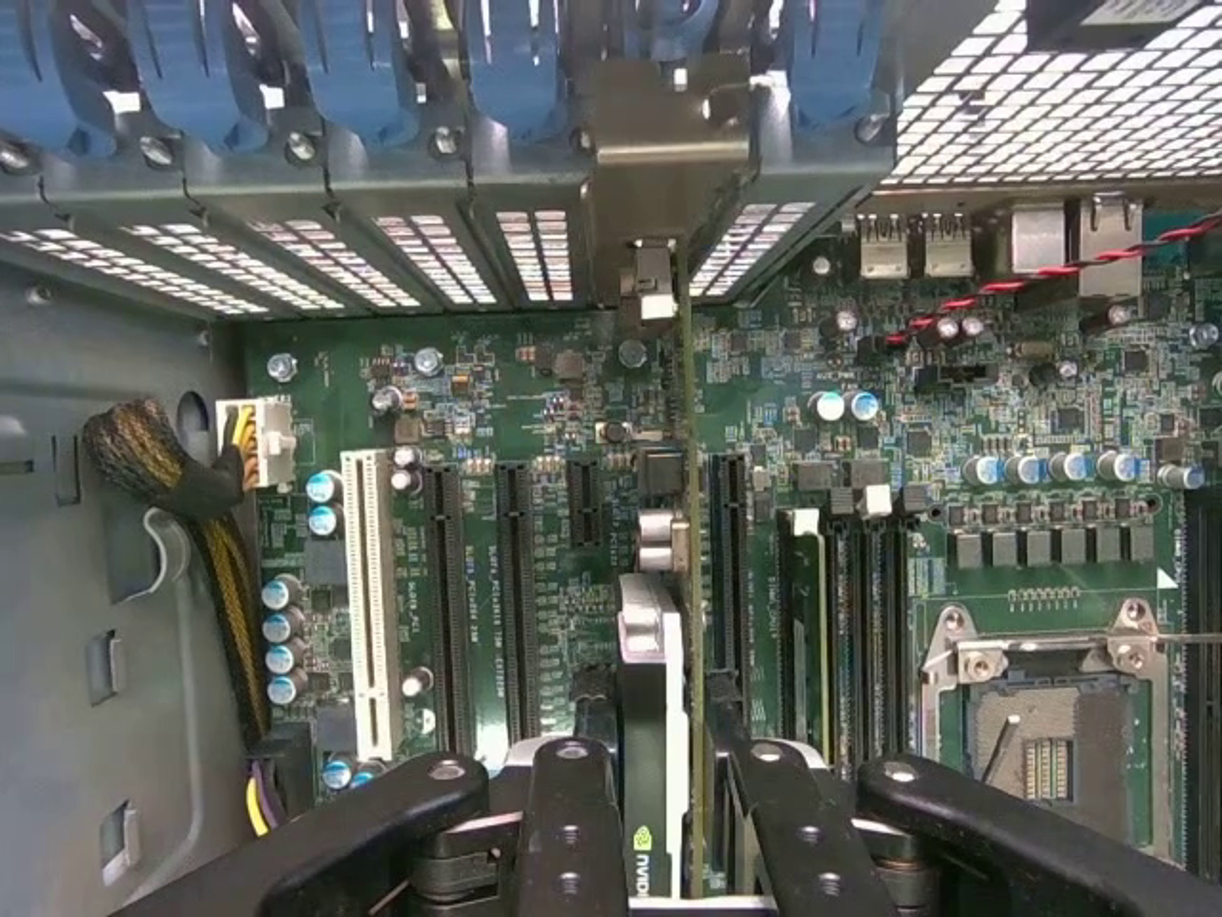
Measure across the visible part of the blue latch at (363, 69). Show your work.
Real span ~ 1.1 cm
Edge pixels: (310, 80), (395, 64)
Apparent span = sqrt((395 - 310)**2 + (80 - 64)**2) = 86 px
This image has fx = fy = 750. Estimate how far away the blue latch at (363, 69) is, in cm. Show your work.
Depth = focal length * real span / apparent span = 750 * 1.1 / 86 = 9.6 cm
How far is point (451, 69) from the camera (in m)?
0.10
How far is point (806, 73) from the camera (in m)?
0.10
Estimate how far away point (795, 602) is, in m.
0.21
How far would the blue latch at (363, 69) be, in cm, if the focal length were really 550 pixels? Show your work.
Depth = focal length * real span / apparent span = 550 * 1.1 / 86 = 7.0 cm
